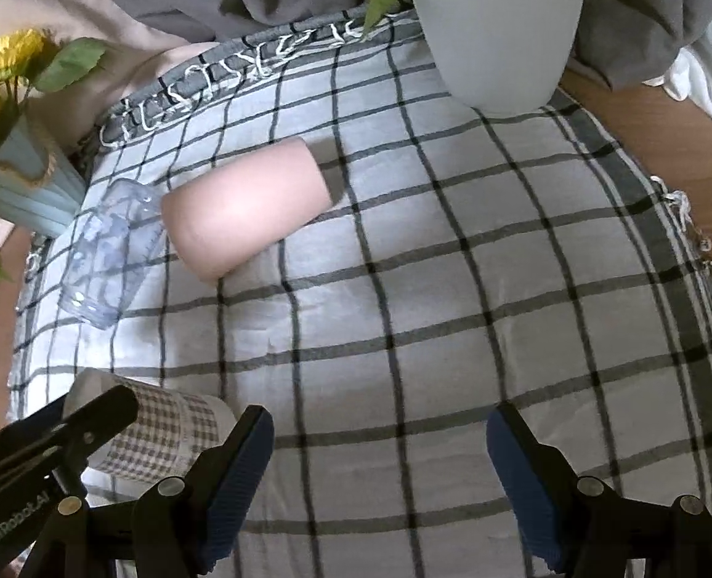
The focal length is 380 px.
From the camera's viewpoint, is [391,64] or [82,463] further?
[391,64]

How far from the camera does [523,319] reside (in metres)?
0.210

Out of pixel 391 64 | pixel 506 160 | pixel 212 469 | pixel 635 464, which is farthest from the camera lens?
pixel 391 64

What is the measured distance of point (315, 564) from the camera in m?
0.179

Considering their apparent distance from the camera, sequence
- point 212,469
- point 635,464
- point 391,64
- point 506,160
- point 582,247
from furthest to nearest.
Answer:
1. point 391,64
2. point 506,160
3. point 582,247
4. point 635,464
5. point 212,469

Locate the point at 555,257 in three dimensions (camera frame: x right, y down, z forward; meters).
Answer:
(0.128, -0.022, 0.220)

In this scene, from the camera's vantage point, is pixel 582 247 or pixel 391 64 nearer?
pixel 582 247

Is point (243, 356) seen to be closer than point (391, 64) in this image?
Yes

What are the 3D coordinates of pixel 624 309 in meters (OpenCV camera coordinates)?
(0.166, 0.010, 0.193)

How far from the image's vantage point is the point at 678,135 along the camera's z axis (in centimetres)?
24.1

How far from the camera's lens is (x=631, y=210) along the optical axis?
0.217m

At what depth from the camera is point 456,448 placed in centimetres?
19.0

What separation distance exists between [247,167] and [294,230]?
5.9 centimetres

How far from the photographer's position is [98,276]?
263 mm

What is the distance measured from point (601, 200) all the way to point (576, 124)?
81mm

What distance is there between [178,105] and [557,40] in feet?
1.441

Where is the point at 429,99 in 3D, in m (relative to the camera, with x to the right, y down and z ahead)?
(0.064, -0.174, 0.312)

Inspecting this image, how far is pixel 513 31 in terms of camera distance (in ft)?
0.673

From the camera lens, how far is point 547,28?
0.653 ft

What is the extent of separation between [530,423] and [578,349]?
0.052 m

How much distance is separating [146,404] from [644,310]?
0.966ft

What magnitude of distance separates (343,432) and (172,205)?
18.2 centimetres

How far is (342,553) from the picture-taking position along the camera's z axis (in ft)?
0.587
